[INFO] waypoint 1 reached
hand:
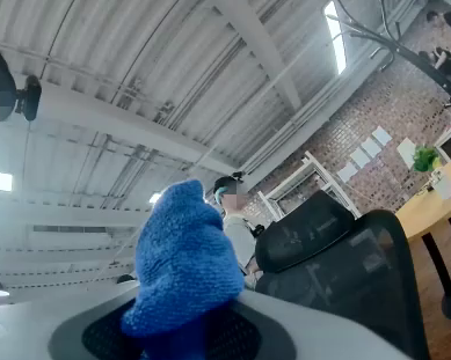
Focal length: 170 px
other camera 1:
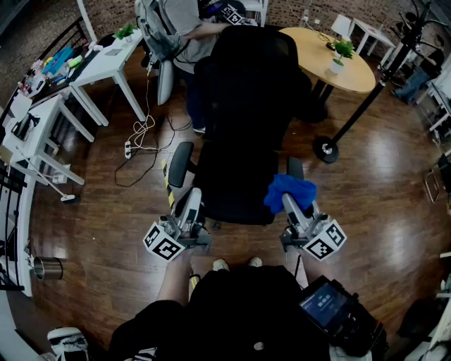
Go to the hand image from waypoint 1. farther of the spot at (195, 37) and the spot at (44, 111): the spot at (195, 37)
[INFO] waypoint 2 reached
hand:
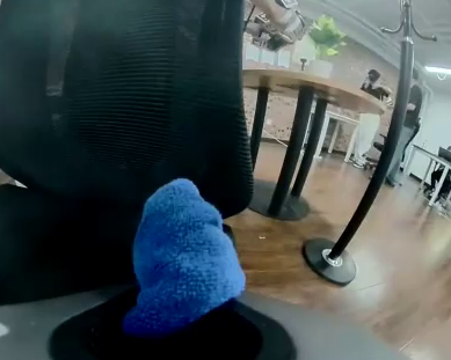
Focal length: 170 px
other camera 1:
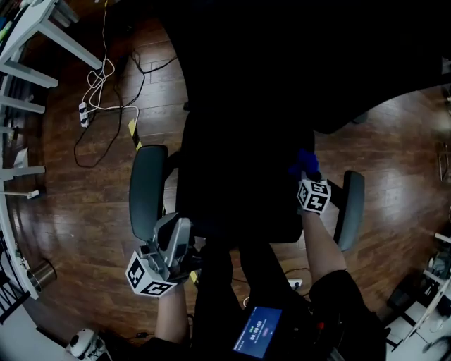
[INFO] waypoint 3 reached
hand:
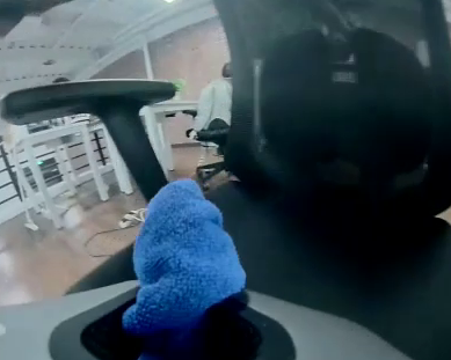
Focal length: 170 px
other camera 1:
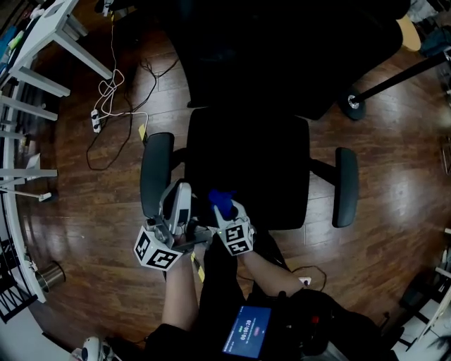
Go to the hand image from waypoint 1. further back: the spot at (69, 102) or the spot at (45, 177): the spot at (45, 177)
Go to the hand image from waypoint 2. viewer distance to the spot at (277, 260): 0.78 m
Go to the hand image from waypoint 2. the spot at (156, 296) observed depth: 0.08 m
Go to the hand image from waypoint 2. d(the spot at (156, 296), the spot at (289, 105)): 3.42 m
